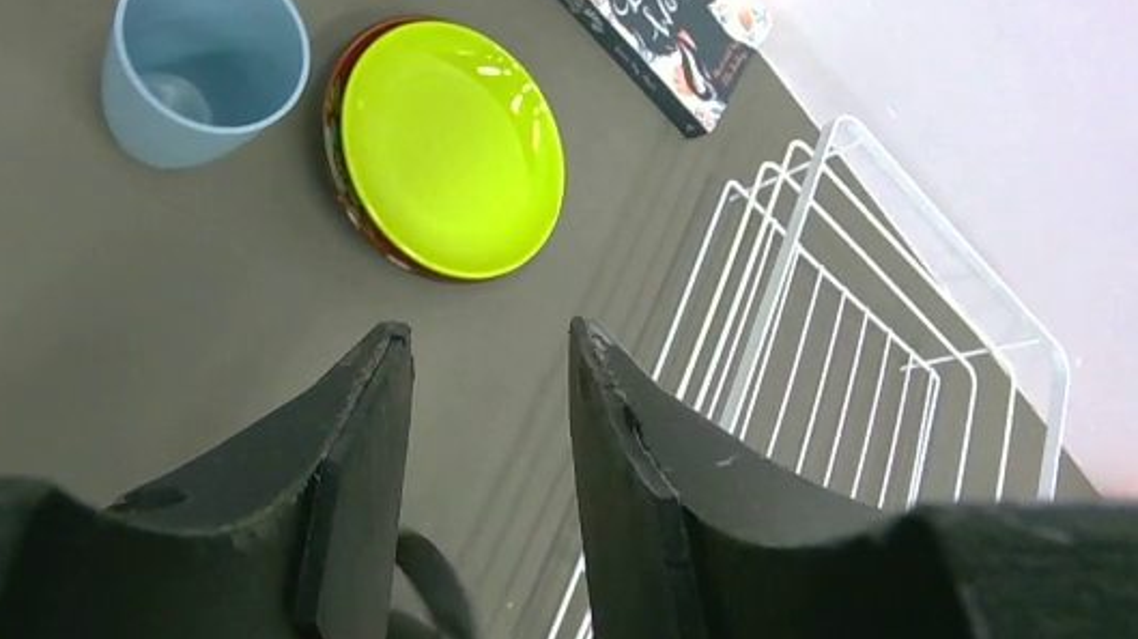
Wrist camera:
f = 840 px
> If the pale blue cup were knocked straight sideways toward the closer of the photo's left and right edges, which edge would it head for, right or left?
left
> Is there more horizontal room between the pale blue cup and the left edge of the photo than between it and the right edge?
no
